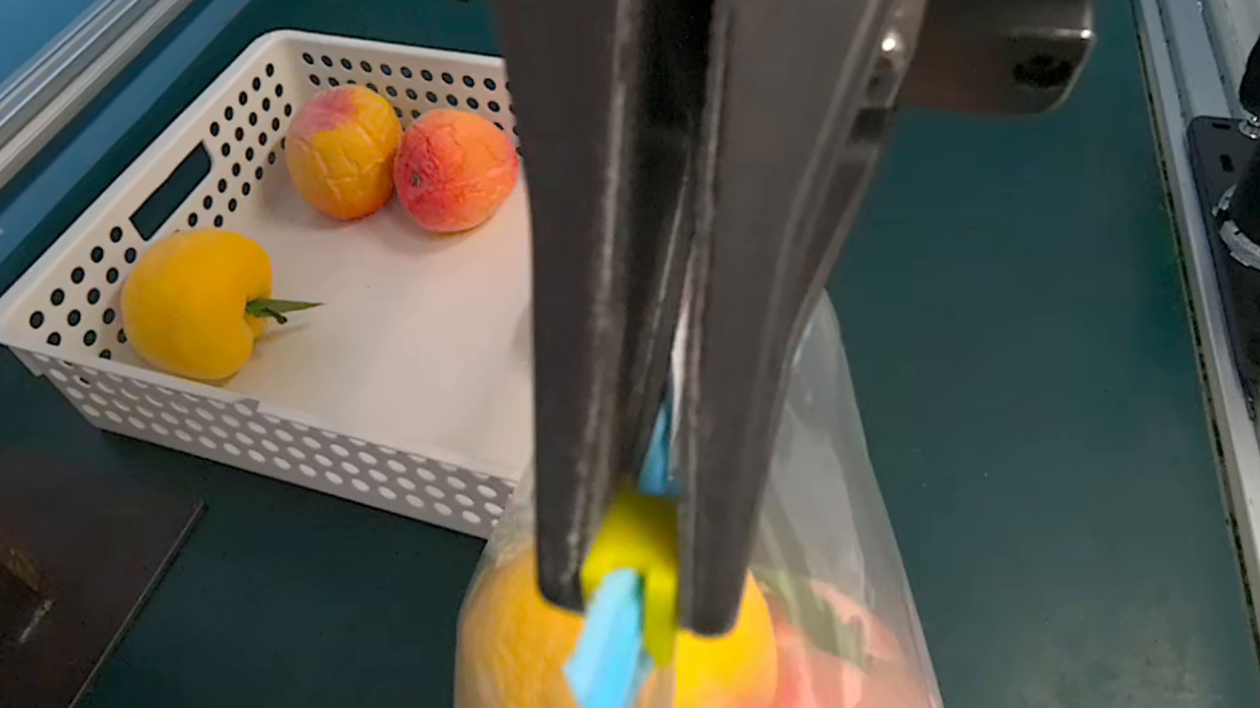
Q1. Compute the depth of the white perforated basket in camera coordinates.
[A] 18.3 inches
[B] 12.5 inches
A1. [A] 18.3 inches

Q2. what is distance of the yellow fruit at (340, 144) to the camera
[A] 36.8 inches
[B] 20.7 inches
A2. [B] 20.7 inches

Q3. Jaw opening for the yellow fruit at (340, 144)?
[A] 1.2 inches
[B] 5.1 inches
[C] 2.5 inches
A3. [C] 2.5 inches

Q4. Distance from the white perforated basket at (384, 401) to the yellow fruit at (340, 144)?
[A] 5.9 inches
[B] 9.6 inches
A4. [A] 5.9 inches

